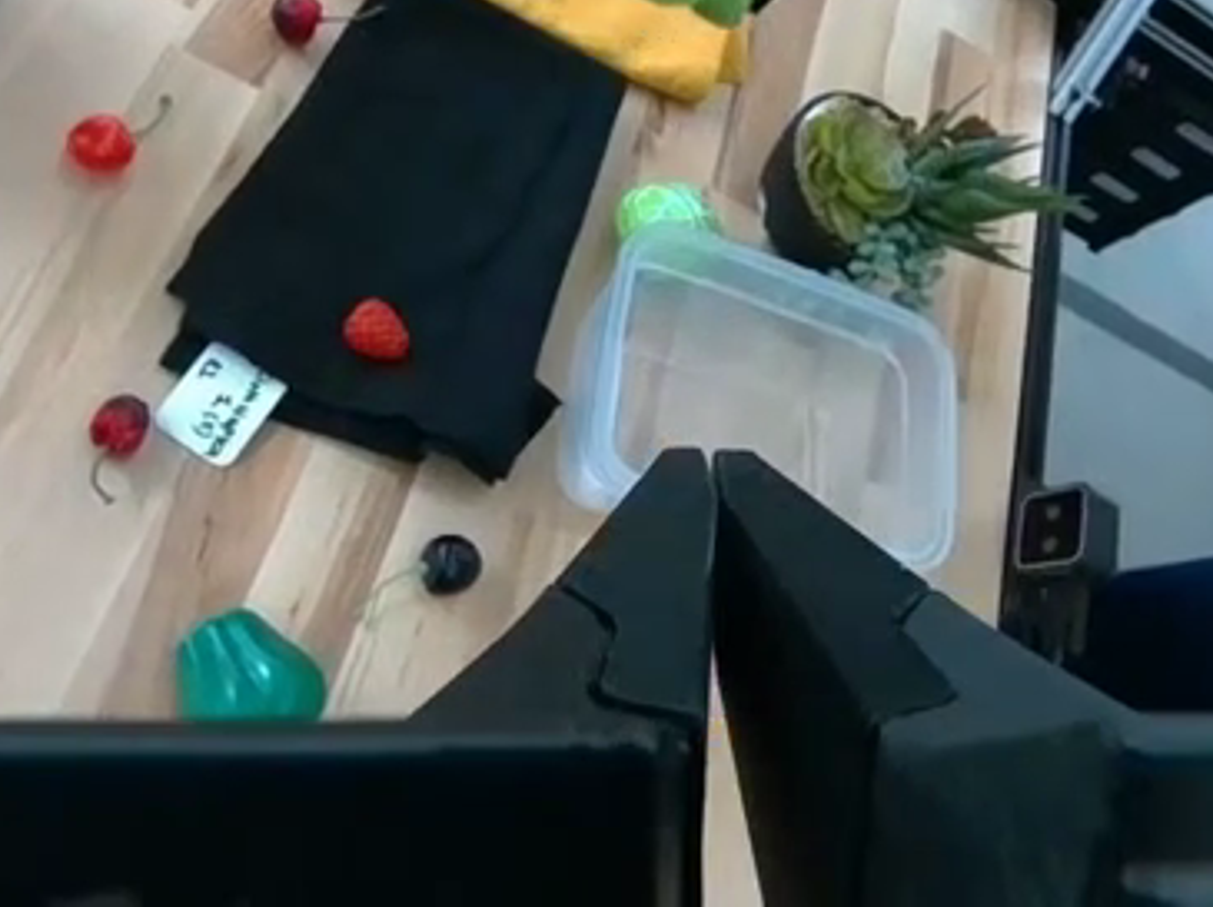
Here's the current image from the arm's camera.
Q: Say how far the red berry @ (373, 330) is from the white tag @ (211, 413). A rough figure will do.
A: 73 millimeters
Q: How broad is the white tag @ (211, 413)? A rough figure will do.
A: 37 millimeters
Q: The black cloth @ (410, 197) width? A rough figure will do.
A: 147 millimeters
